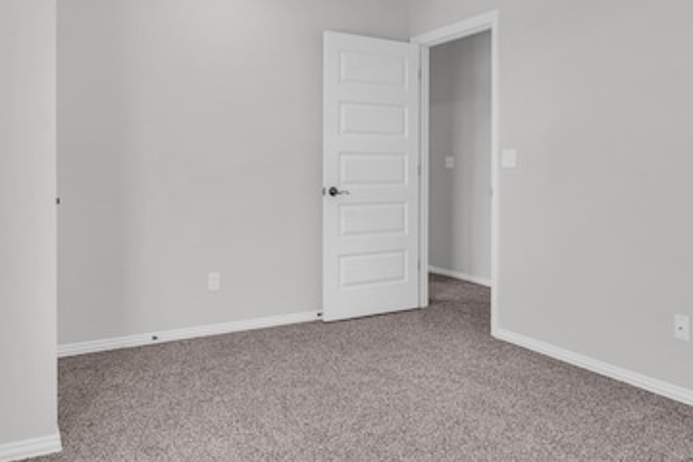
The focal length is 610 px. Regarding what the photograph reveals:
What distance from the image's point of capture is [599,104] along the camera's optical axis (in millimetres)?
3305

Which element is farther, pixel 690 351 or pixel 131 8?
pixel 131 8

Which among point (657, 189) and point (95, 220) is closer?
point (657, 189)

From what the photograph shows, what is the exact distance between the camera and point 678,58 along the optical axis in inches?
114

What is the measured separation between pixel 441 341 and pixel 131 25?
109 inches

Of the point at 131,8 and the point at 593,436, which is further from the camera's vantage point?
the point at 131,8

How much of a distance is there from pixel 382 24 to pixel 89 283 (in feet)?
9.19

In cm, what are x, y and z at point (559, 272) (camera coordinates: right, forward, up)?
(126, 362, -23)

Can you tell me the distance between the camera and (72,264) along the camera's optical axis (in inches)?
146

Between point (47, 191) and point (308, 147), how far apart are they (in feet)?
7.34

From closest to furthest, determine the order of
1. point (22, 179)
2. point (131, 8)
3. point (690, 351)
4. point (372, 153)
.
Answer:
point (22, 179)
point (690, 351)
point (131, 8)
point (372, 153)

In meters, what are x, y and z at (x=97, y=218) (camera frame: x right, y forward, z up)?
(-1.50, 3.73, 0.09)

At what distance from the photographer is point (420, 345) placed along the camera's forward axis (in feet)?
12.7

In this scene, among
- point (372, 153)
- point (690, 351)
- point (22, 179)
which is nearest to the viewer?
point (22, 179)

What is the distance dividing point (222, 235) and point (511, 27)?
2.34 metres

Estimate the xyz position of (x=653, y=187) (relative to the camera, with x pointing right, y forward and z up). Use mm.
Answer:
(1562, 3064, 227)

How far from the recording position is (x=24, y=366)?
2.42 m

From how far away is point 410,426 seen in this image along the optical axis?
2690 millimetres

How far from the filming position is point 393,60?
14.8ft

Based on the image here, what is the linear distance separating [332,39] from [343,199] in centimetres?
115

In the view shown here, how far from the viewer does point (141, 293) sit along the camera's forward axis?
390 cm

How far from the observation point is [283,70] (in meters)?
4.24

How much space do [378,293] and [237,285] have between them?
1072 millimetres
